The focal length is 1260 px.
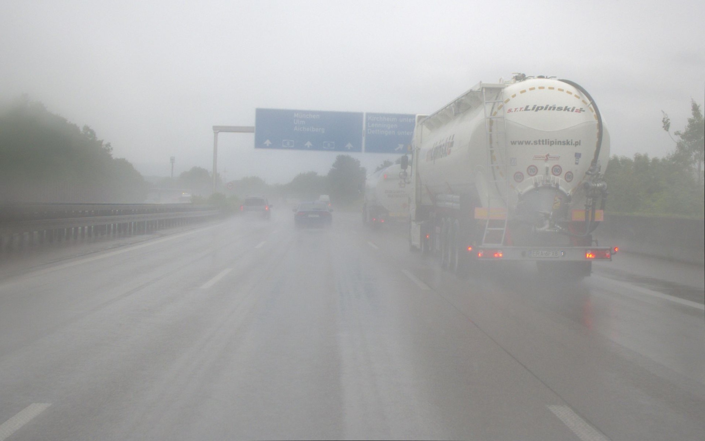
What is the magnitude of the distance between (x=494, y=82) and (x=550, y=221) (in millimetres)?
2512

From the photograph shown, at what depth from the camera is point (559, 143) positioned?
68.8 ft

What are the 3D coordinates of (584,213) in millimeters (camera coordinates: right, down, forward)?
(3978, -48, 21349)

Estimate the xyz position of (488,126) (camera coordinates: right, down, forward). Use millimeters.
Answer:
(2360, -1507, 21386)

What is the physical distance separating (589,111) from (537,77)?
1.05 m

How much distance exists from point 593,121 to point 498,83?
1.70m

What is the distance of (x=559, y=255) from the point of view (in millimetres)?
20996

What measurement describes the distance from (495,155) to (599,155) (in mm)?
1747

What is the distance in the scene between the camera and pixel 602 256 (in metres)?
21.1

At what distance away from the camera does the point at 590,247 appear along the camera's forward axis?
70.0 ft

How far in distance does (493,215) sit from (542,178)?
106cm

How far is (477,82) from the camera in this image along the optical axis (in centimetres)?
2122

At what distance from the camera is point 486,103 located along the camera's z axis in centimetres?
2117

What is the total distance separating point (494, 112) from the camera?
21.3 meters

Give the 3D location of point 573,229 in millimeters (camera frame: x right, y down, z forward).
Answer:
(3792, 225, 21349)

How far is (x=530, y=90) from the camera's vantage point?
2106 centimetres

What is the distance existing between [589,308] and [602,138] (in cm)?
284

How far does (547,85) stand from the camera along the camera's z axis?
2107 cm

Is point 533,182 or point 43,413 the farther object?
point 533,182

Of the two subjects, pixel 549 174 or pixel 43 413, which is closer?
pixel 43 413
